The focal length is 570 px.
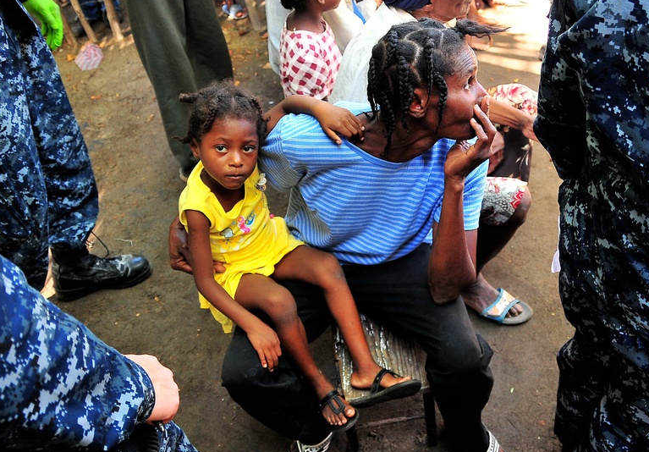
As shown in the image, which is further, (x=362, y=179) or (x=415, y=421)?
(x=415, y=421)

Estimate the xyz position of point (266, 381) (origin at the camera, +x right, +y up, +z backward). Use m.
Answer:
(-0.21, -0.57, -2.09)

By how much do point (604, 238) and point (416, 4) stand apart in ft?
5.77

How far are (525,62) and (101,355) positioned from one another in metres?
4.56

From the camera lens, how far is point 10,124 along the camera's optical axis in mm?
2623

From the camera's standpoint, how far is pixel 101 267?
3.46 m

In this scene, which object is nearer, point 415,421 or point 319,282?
point 319,282

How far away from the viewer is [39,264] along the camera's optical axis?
118 inches

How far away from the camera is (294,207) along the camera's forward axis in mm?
2390

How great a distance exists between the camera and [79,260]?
3401 mm

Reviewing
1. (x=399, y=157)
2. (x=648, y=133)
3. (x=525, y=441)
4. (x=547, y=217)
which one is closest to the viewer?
(x=648, y=133)

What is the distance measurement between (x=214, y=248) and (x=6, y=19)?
59.7 inches

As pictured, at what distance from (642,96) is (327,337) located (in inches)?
84.5

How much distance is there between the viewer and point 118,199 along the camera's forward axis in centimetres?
423

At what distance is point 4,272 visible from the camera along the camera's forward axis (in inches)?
42.5

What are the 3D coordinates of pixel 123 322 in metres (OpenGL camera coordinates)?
(-1.14, -0.56, -3.33)

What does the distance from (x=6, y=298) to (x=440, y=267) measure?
1391 mm

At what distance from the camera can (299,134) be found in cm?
208

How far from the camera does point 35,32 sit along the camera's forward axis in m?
2.86

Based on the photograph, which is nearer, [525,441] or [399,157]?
[399,157]

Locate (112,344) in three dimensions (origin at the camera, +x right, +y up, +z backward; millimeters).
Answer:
(-1175, -658, -3246)

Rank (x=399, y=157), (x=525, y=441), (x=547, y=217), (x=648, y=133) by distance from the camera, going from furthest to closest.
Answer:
(x=547, y=217), (x=525, y=441), (x=399, y=157), (x=648, y=133)

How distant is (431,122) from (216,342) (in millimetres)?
1818
